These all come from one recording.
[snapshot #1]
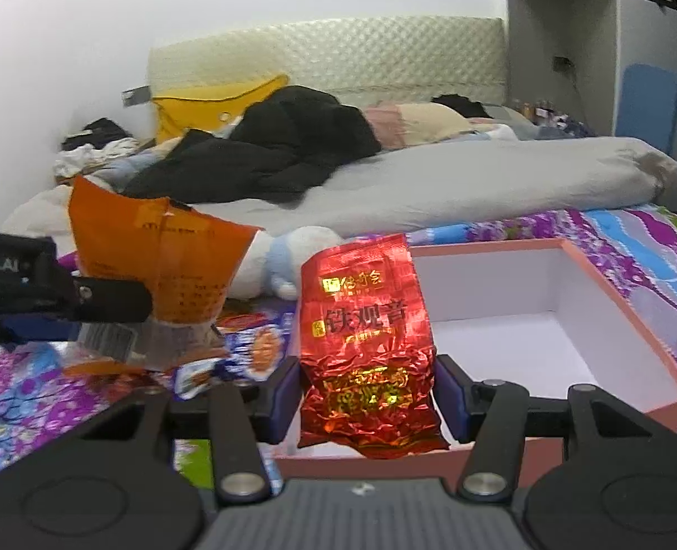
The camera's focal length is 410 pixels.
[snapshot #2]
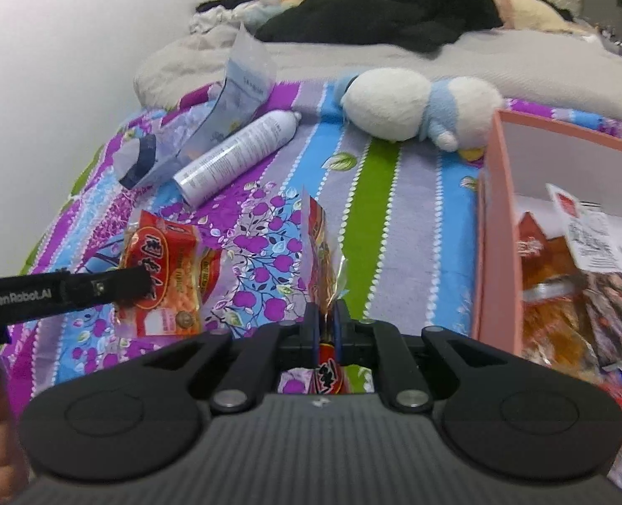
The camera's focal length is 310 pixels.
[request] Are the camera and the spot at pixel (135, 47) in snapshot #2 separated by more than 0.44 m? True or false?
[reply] true
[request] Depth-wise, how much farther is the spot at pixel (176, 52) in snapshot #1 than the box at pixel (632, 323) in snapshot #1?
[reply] 1.41 m
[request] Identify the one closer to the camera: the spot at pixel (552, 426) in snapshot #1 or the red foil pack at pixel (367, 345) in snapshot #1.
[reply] the spot at pixel (552, 426) in snapshot #1
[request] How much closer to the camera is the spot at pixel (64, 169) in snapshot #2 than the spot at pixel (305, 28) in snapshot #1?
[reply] 0.87 m
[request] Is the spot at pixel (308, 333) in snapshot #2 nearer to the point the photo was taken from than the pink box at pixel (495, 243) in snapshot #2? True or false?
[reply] true
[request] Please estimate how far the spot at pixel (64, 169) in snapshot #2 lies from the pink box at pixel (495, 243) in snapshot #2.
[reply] 1.31 m
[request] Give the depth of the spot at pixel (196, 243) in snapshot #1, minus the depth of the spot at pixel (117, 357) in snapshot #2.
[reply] -0.11 m
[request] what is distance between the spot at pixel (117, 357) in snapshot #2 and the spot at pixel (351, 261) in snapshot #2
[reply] 0.29 m
